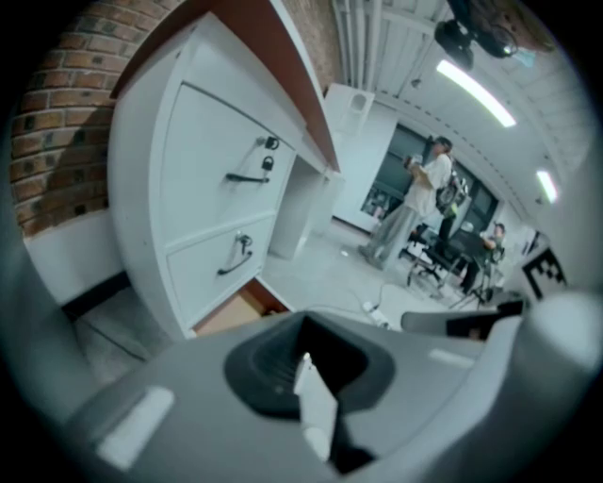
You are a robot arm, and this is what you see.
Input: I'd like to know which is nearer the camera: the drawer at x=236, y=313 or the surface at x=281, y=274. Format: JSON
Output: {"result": "drawer at x=236, y=313"}
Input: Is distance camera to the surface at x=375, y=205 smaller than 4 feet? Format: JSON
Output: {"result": false}
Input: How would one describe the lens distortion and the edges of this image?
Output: Strong fisheye distortion with dark, vignetted corners
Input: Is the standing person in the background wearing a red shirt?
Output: No, the standing person is wearing a light-coloured shirt.
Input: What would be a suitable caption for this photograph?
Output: Gripper camera view beside a white cabinet indoors
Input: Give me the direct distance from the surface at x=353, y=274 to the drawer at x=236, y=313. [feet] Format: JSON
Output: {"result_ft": 3.4}
